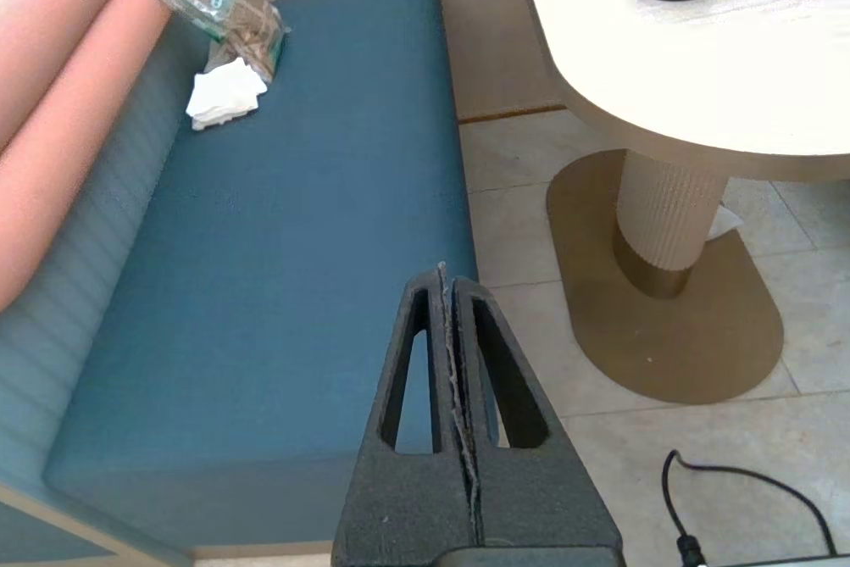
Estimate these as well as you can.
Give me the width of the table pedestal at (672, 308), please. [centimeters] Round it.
It measures about 40 centimeters.
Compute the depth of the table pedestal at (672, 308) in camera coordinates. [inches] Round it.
It's roughly 43 inches from the lens.
